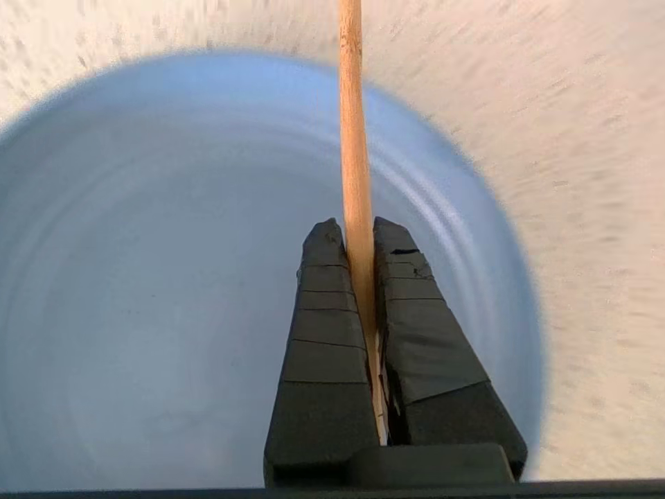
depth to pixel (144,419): 16.1 centimeters.
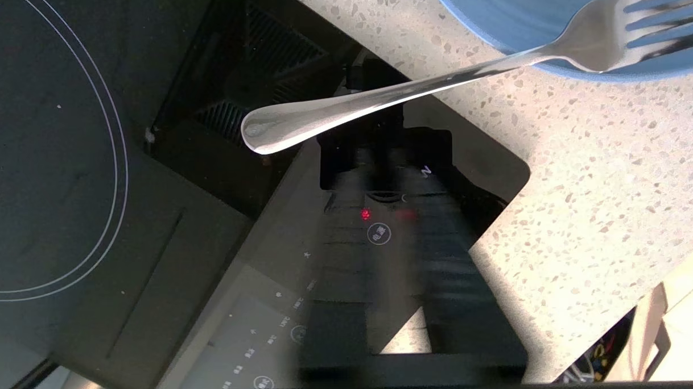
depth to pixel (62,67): 18.0 centimeters.
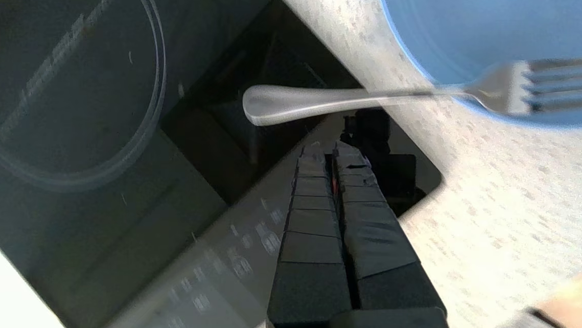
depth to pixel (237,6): 22.2 centimeters.
